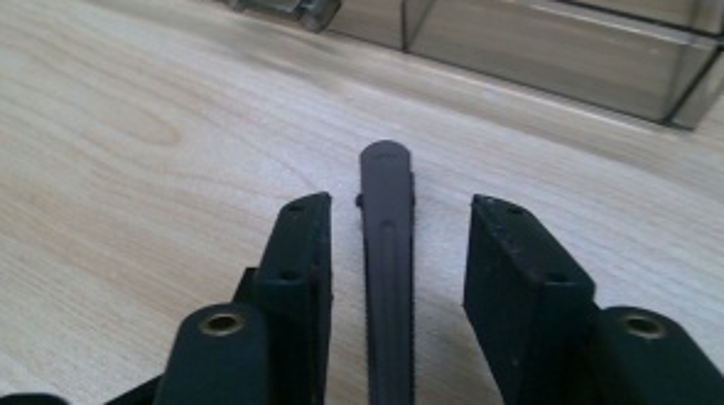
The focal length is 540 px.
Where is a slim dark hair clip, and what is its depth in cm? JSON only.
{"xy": [386, 320], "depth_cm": 11.7}
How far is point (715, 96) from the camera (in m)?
0.138
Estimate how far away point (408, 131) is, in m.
0.144
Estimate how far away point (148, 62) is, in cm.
16.5
